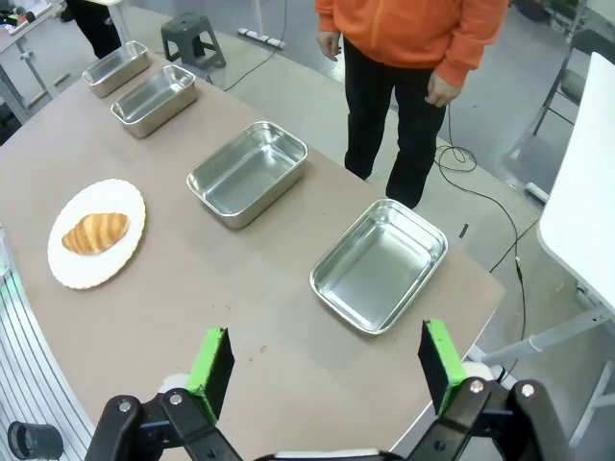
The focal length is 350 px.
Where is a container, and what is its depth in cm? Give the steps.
Position in the image: (372, 274)
Edge pixels: (340, 314), (415, 214)
Apparent span = sqrt((415 - 340)**2 + (314 - 214)**2) = 125 px
Real span ~ 18.2 cm
Depth = focal length * real span / apparent span = 350 * 18.2 / 125 = 51.0 cm
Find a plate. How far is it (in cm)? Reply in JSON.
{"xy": [75, 271], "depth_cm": 51.3}
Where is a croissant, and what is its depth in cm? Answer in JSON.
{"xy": [97, 232], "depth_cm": 51.1}
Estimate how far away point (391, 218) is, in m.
0.52
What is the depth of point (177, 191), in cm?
59.2
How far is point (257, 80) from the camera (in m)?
2.16
